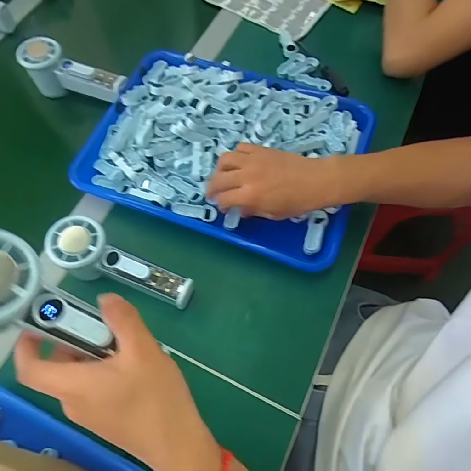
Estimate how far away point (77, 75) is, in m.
0.454
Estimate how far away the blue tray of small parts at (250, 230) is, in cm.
43.3
